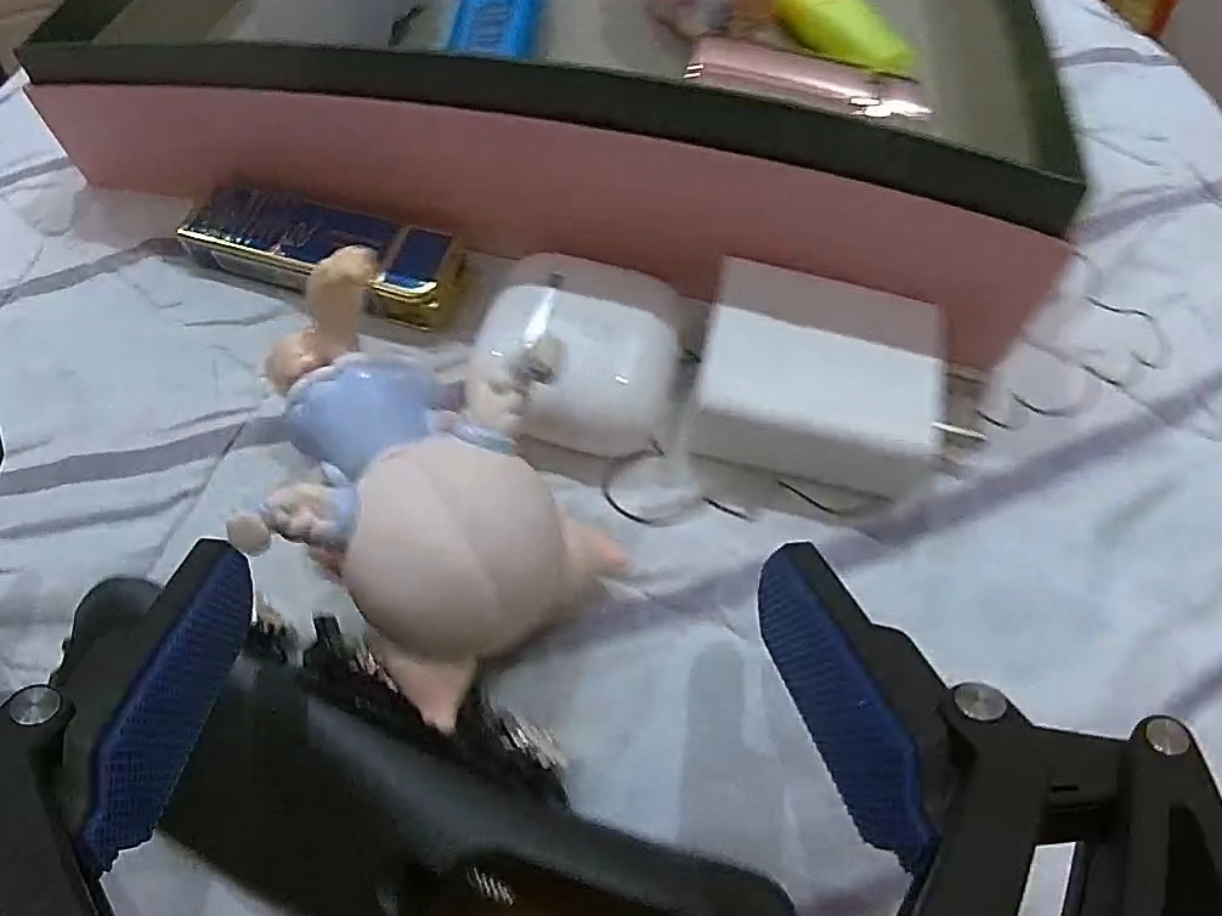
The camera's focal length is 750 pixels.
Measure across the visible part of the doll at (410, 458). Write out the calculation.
Physical span ≈ 7.7 cm
Opposite edges: (282, 340), (573, 609)
Span in the image = √((573 - 282)² + (609 - 340)²) = 396 px
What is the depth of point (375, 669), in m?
0.125
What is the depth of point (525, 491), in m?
0.126
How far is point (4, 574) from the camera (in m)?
0.152
